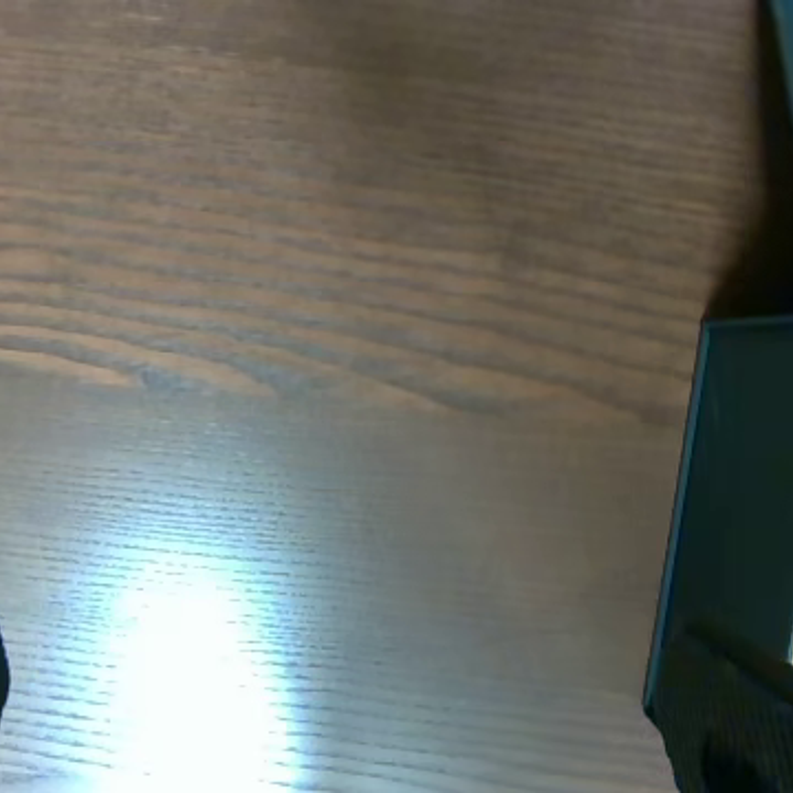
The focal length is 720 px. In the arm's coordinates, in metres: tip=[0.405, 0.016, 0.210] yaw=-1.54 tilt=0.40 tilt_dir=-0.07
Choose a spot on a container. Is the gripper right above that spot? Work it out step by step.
Container: pixel (739, 507)
Spot straight below the gripper: (304, 448)
Gap right in the image ≈ 0.168 m
Gap up in the image ≈ -0.017 m
Image right, in the arm's axes = (cos(yaw), sin(yaw)) = (cos(-1.54), sin(-1.54)) = (0.031, -1.000)
Image up, in the arm's axes = (-sin(yaw), cos(yaw)) = (1.000, 0.031)
Move = gap right × image right + gap up × image up = 0.168 × (0.031, -1.000) + (-0.017) × (1.000, 0.031) = (-0.012, -0.169) m
Target = tip + move = (0.405, 0.016) + (-0.012, -0.169) = (0.393, -0.153) m
Length of the move = √((-0.012)² + (-0.169)²) = 0.169 m
Lined up (within 0.02 m)? 0.169 ≥ 0.02, so no
